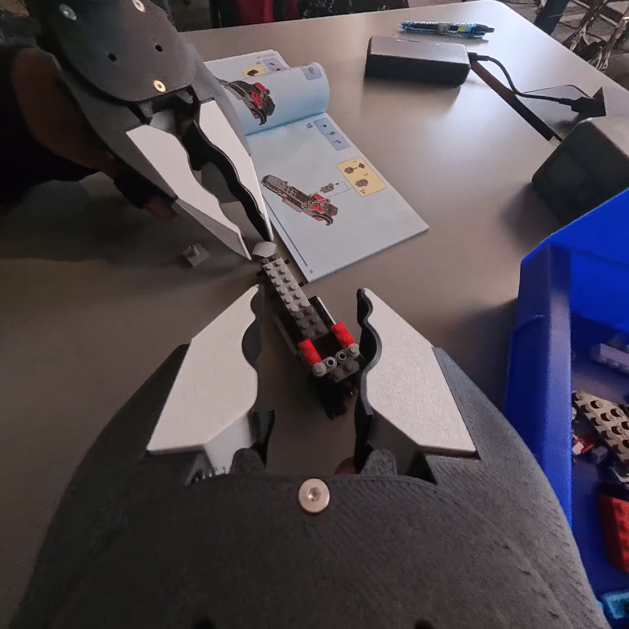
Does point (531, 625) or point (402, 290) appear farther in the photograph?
point (402, 290)

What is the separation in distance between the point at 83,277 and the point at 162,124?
0.432ft

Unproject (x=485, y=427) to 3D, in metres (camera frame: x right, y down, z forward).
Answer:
(0.044, 0.029, 0.068)

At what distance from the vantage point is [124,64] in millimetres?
147

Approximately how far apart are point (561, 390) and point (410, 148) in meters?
0.271

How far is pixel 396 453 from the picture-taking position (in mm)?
67

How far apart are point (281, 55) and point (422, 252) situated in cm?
36.2

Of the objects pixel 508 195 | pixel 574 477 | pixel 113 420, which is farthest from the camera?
pixel 508 195

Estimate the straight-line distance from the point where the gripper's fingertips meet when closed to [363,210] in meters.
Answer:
0.135

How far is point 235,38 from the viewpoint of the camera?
0.383 metres

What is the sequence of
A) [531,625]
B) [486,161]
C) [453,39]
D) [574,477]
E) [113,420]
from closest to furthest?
[531,625] < [113,420] < [574,477] < [486,161] < [453,39]

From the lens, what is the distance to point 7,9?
1.344 metres

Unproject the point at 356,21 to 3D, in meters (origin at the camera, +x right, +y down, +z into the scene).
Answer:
(0.067, -0.465, 0.418)

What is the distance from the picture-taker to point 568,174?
235mm

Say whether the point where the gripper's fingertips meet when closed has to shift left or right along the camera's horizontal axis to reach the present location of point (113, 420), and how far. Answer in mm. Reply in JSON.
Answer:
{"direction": "left", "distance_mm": 49}

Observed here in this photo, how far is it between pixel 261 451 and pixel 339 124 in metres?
0.339

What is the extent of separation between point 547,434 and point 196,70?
0.965ft

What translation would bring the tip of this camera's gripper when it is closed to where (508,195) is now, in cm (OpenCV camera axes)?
(19.4, -10.4, 11.0)

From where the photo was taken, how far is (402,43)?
13.62 inches

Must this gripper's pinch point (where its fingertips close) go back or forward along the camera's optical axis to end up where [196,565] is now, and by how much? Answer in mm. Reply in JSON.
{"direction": "back", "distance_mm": 111}

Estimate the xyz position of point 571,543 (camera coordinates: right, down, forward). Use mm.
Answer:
(48, 43, 49)

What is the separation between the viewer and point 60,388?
0.174 m

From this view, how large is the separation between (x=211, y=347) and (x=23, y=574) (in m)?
0.173

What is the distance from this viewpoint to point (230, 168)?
0.198 meters

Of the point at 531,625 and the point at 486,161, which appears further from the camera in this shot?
the point at 486,161

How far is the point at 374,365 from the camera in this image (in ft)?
0.282

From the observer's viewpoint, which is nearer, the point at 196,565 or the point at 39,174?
the point at 196,565
